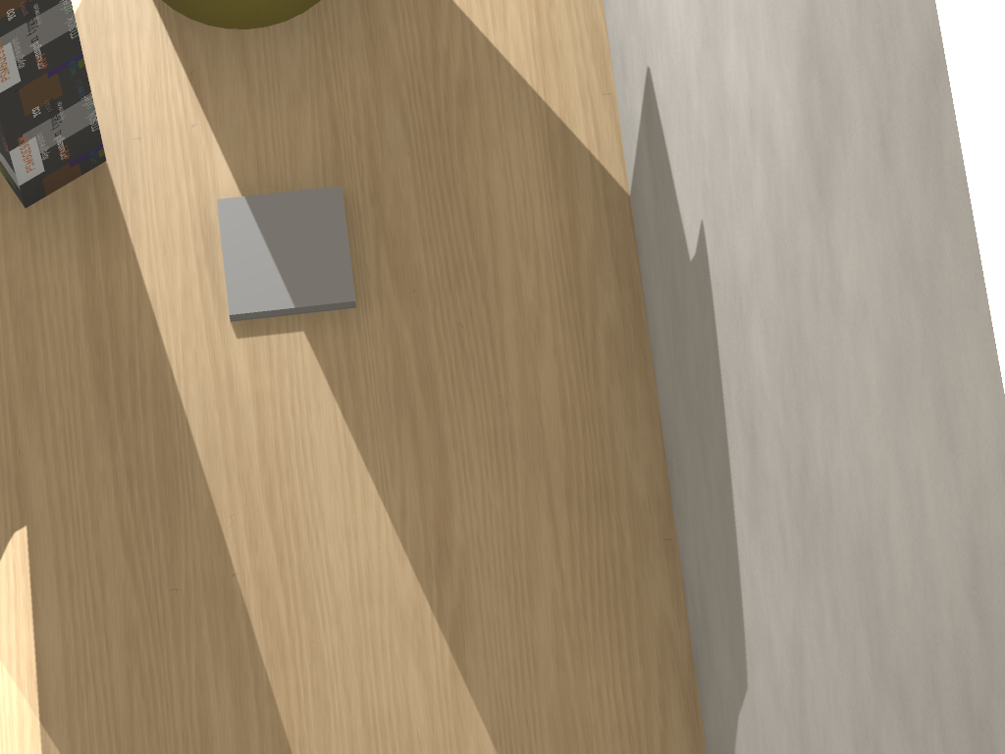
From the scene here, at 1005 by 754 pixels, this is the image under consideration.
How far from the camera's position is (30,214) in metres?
1.275

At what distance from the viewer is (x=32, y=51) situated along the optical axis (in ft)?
3.848

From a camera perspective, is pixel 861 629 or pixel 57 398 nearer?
pixel 861 629

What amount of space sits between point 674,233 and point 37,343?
260 millimetres

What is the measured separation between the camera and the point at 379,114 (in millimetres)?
1293

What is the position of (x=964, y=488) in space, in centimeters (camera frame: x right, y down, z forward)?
(9.2, 2.2, 67.4)

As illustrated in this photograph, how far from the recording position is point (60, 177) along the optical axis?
1270 millimetres

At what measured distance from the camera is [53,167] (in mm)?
1260

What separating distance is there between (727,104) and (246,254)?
0.332m

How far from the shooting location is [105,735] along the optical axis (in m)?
1.204

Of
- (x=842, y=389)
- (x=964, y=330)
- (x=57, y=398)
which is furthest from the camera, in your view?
(x=57, y=398)

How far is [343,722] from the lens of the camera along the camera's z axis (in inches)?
47.55

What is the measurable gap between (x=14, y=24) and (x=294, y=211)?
0.529ft

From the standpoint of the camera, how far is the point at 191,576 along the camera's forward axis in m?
1.226

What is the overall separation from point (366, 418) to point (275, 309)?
0.175ft

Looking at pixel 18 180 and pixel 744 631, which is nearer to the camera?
pixel 744 631

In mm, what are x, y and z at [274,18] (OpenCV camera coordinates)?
(-88, -138, 1300)

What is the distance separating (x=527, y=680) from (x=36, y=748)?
0.580 feet

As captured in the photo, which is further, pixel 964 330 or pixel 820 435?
pixel 820 435

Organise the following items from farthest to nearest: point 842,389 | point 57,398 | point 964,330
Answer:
point 57,398, point 842,389, point 964,330

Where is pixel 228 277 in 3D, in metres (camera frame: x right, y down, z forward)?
(-0.102, -0.037, 1.260)

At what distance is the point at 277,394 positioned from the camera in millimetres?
1252
